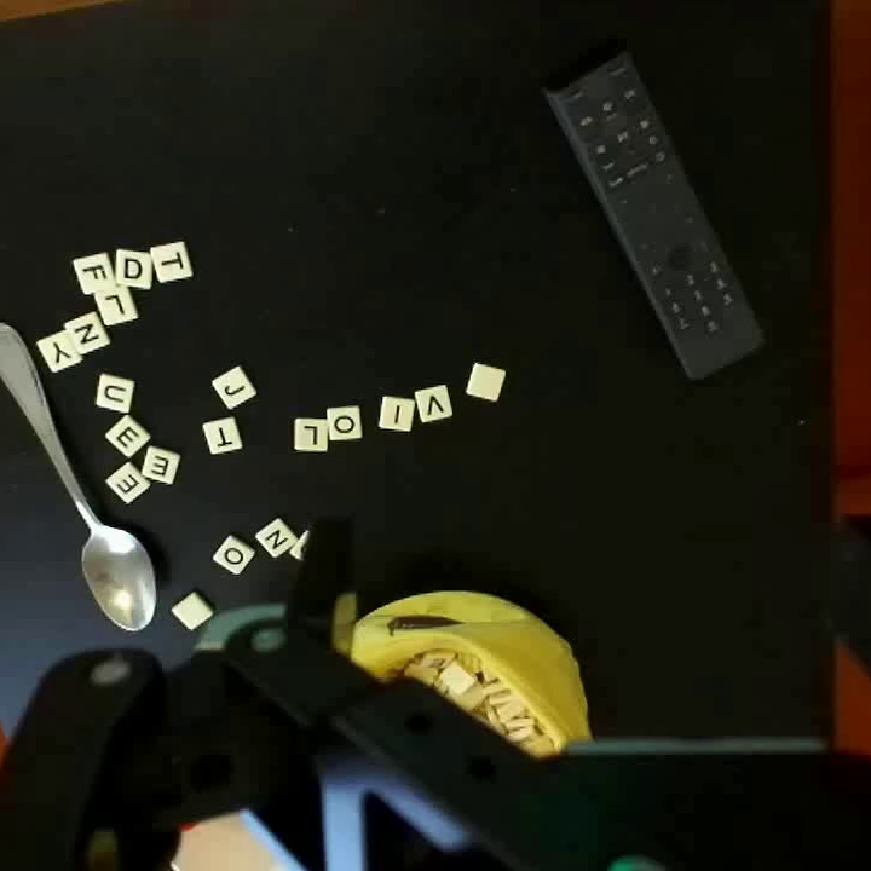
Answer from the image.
**Question:** need width of the dark remote
[A] 20.0 cm
[B] 2.2 cm
[C] 9.5 cm
[D] 4.5 cm
**Answer:** [D]

**Question:** In the actual world, the dark remote at pixel (659,217) is how far from the spoon at pixel (119,574)?
[A] 103.2 cm
[B] 36.9 cm
[C] 172.5 cm
[D] 61.7 cm
**Answer:** [B]

**Question:** What's the range from the camera to the dark remote?
[A] 46.3 cm
[B] 200.3 cm
[C] 416.5 cm
[D] 96.4 cm
**Answer:** [A]

**Question:** What's the overall length of the dark remote?
[A] 8.4 cm
[B] 17.3 cm
**Answer:** [B]

